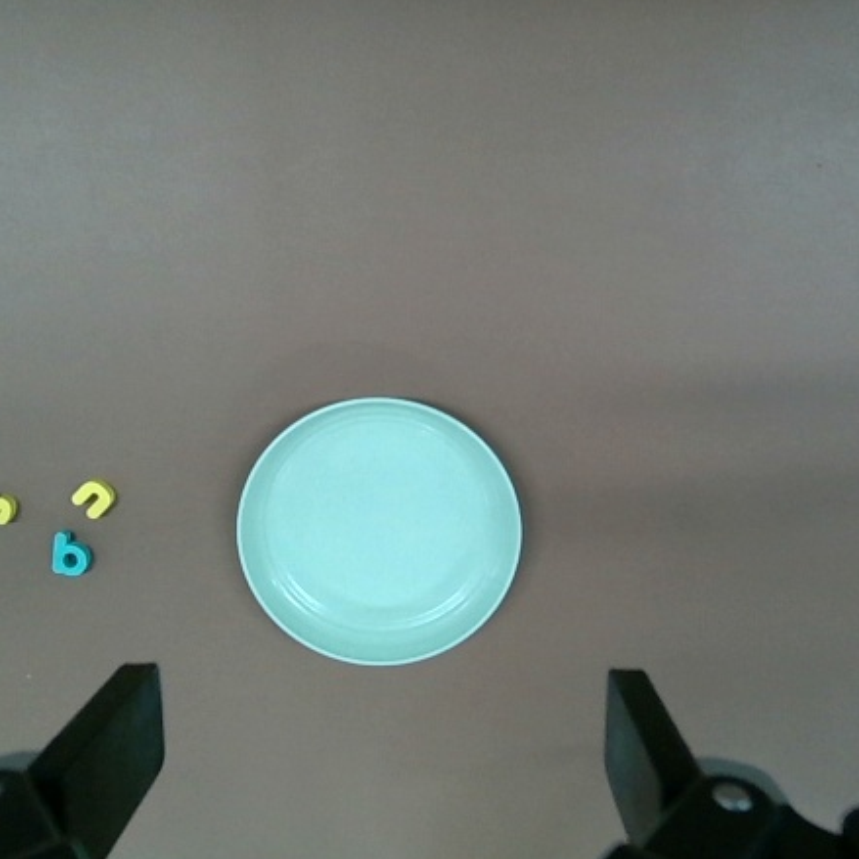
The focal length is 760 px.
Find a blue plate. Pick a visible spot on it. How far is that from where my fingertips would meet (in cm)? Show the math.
Where the fingertips would meet: pixel (391, 685), depth ≈ 16.4 cm
Blue plate: pixel (378, 519), depth ≈ 54.9 cm
Forward = object depth − fingertip depth = 54.9 − 16.4 = 38.5 cm
Right of the fingertips ≈ -3.4 cm
Down from the fingertips ≈ 1.9 cm
Distance = √(forward² + right² + down²) = √(38.5² + (-3.4)² + 1.9²) = 38.7 cm
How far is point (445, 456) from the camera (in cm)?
54.0
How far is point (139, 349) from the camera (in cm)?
52.4
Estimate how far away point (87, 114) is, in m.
0.49
